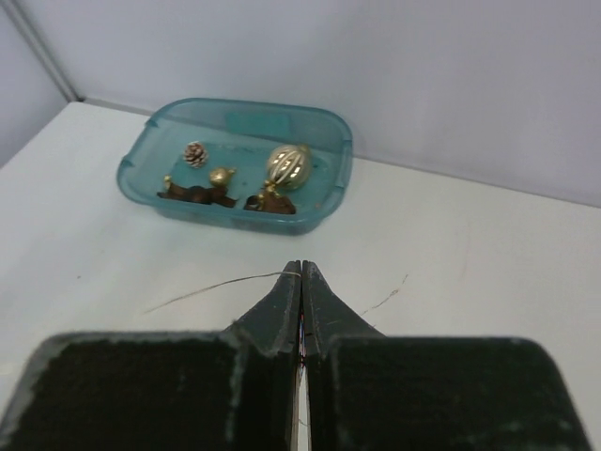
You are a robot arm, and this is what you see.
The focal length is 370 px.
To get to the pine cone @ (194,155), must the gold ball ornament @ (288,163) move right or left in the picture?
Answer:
left
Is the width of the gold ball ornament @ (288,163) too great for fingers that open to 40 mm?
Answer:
yes
